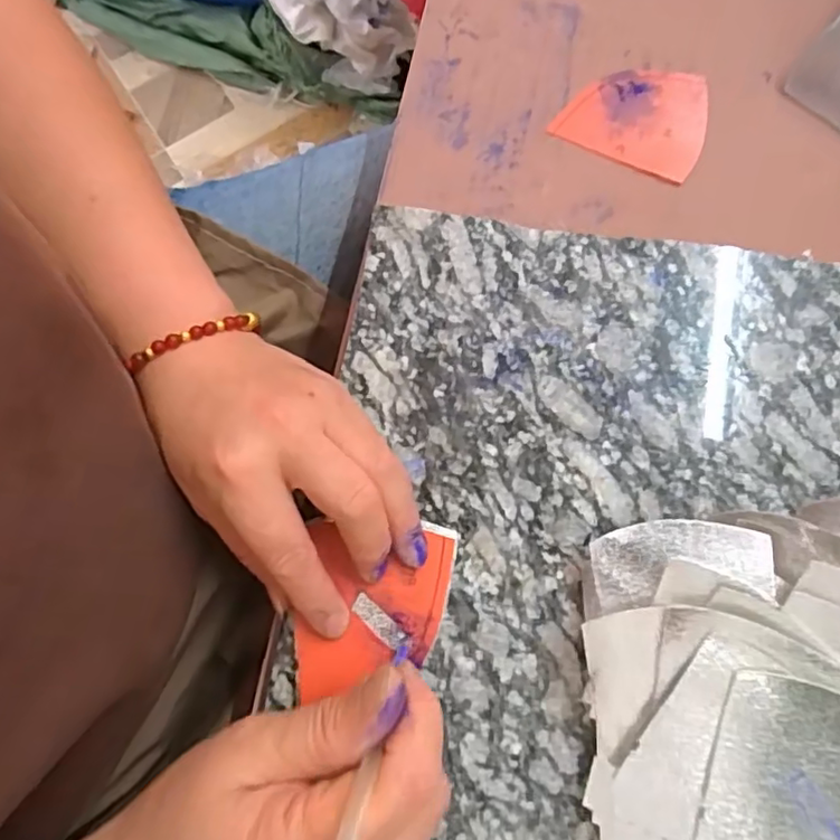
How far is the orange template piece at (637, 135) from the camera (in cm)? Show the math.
Edges: (547, 127), (707, 127)
Actual size ≈ 8.9 cm
Apparent size = 707 - 547 = 160 px
Focal length ≈ 640 px
Depth = focal length · actual size / apparent size = 640 · 8.9 / 160 = 35.6 cm
